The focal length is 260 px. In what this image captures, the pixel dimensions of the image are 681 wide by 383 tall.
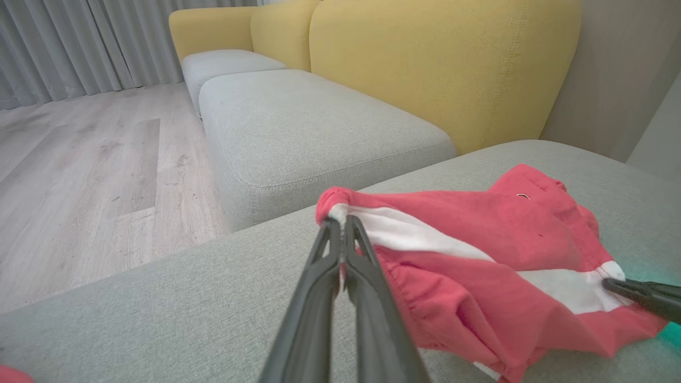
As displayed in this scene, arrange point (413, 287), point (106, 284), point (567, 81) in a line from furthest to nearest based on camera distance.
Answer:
1. point (567, 81)
2. point (106, 284)
3. point (413, 287)

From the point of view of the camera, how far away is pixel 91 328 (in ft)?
0.705

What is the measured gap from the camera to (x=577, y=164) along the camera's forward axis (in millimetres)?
444

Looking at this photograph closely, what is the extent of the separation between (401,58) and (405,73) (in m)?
0.050

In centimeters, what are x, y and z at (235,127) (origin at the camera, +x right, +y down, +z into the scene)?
(-27.1, -19.5, 66.6)

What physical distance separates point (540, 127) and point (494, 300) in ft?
2.857

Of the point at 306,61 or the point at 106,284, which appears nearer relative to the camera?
the point at 106,284

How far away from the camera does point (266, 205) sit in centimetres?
47.7

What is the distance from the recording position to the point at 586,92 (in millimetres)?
689

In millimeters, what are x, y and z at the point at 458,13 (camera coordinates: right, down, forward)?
(296, -478, 636)

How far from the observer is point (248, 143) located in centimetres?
58.3

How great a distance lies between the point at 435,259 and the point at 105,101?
3.174 metres

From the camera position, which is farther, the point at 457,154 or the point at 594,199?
the point at 457,154

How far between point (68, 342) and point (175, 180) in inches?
42.60

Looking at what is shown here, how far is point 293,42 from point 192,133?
2.656 feet

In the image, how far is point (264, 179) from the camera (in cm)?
48.6

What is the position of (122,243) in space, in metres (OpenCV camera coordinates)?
(-0.711, 0.132, 0.823)

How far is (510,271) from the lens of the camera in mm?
126

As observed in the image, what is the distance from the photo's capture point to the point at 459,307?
0.105m

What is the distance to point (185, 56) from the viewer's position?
215.5 centimetres

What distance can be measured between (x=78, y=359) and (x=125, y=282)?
0.266 feet

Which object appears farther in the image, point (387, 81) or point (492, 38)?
point (387, 81)

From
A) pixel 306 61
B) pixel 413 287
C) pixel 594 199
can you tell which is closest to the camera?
pixel 413 287
